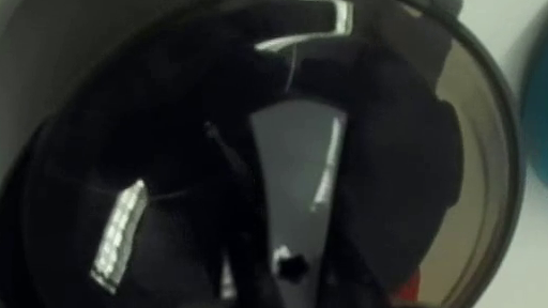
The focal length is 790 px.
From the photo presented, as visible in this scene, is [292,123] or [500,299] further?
[500,299]

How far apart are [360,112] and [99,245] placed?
0.06 metres

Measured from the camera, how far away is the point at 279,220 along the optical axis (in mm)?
157

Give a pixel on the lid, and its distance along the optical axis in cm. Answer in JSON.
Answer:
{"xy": [187, 116], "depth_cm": 16.1}

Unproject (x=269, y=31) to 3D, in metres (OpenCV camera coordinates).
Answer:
(-0.001, -0.024, 0.159)

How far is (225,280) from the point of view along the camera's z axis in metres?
0.16

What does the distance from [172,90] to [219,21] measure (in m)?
0.02

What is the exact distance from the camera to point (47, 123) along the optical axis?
0.511 feet

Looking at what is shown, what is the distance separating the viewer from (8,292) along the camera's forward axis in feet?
0.56

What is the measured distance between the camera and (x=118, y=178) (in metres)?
0.16

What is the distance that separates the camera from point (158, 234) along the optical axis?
170 mm

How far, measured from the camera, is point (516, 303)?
1.165 ft

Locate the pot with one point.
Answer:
(103, 25)

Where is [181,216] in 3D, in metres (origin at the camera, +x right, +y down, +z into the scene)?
(-0.020, 0.014, 0.169)

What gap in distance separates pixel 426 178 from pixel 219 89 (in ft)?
0.17

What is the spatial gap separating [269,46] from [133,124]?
0.03 metres

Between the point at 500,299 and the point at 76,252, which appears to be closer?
the point at 76,252

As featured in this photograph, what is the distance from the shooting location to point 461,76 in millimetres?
176
